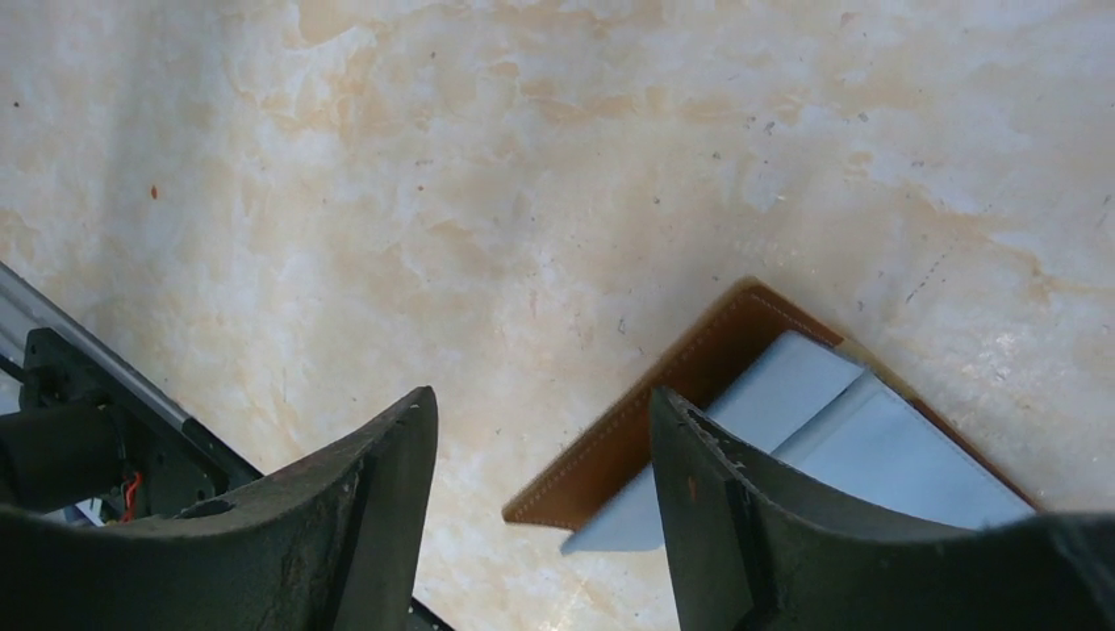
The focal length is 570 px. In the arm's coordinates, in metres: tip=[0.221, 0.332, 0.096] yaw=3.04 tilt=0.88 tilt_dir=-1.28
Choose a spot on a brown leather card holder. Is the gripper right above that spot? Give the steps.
Brown leather card holder: pixel (740, 325)
Where the gripper would land: (633, 357)
Gap right in the picture: about 0.041 m
Gap up in the picture: about 0.014 m
Picture right, in the arm's axes = (cos(yaw), sin(yaw)) = (cos(3.04), sin(3.04)) = (-0.995, 0.101)
Picture up, in the arm's axes = (-sin(yaw), cos(yaw)) = (-0.101, -0.995)
Move = gap right * picture right + gap up * picture up = 0.041 * (-0.995, 0.101) + 0.014 * (-0.101, -0.995) = (-0.042, -0.010) m
Goal = tip + move = (0.221, 0.332) + (-0.042, -0.010) = (0.179, 0.322) m
Distance to move = sqrt((-0.042)^2 + (-0.010)^2) = 0.043 m
Lined up (within 0.02 m)? 0.043 >= 0.02, so no
